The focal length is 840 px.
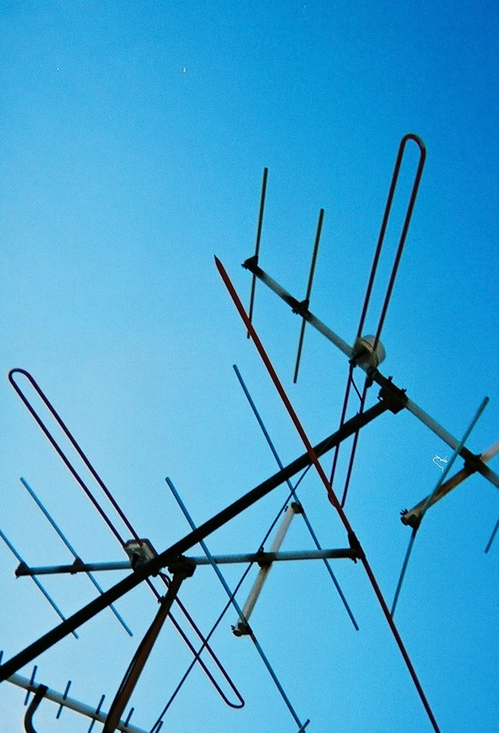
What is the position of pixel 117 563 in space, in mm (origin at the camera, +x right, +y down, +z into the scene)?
(-576, 861, 3653)

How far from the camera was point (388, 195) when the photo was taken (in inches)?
120

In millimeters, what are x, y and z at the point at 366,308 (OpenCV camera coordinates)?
(467, -232, 3351)

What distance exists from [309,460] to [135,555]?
0.95 metres

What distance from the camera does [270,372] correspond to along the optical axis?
3.09 meters

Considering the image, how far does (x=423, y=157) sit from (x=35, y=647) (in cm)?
221

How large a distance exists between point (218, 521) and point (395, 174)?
4.65ft

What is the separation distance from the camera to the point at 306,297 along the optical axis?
351cm

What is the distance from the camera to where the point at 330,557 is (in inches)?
125

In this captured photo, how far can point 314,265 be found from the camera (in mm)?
3447

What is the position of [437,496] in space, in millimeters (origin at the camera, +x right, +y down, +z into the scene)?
(731, 508, 3232)

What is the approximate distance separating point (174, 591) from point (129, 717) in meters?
0.94

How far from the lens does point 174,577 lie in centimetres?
330

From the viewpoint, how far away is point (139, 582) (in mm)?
3174

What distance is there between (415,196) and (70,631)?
2.01 meters

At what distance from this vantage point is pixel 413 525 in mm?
3215

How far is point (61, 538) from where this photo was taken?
3990mm
